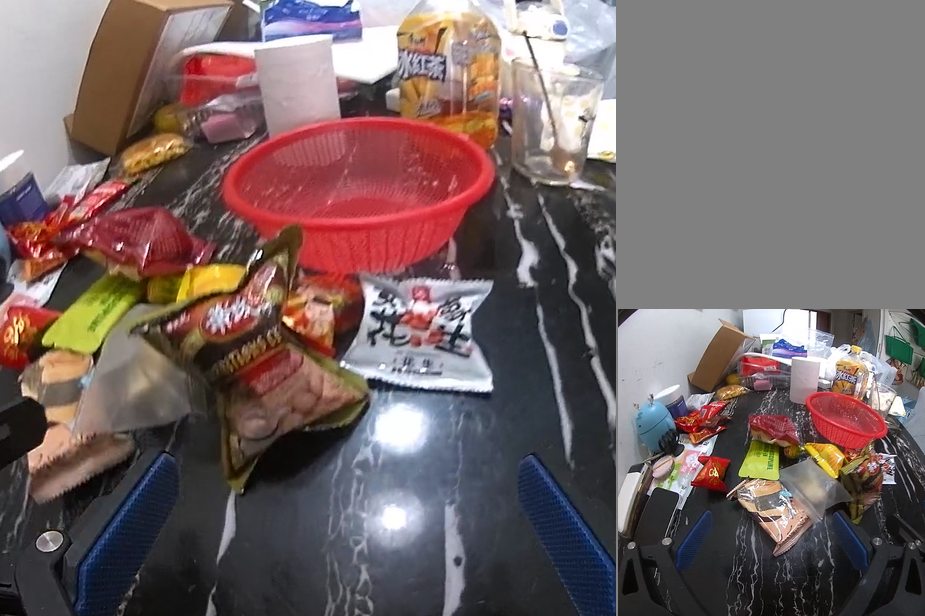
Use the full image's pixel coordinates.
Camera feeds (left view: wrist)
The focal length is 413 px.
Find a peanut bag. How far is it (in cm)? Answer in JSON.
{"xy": [267, 357], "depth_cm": 15.3}
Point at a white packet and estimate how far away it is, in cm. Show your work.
Pixel: (425, 337)
Edges: (416, 389), (421, 278)
Apparent span = sqrt((421 - 416)**2 + (389 - 278)**2) = 111 px
Actual span ~ 5.6 cm
Distance = focal length * actual span / apparent span = 413 * 5.6 / 111 = 20.8 cm
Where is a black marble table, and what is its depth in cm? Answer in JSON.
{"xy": [592, 344], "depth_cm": 20.8}
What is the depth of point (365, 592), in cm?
13.8
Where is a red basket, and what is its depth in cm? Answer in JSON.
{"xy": [361, 190], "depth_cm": 33.7}
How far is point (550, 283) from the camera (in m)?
0.24
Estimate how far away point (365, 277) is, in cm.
21.4
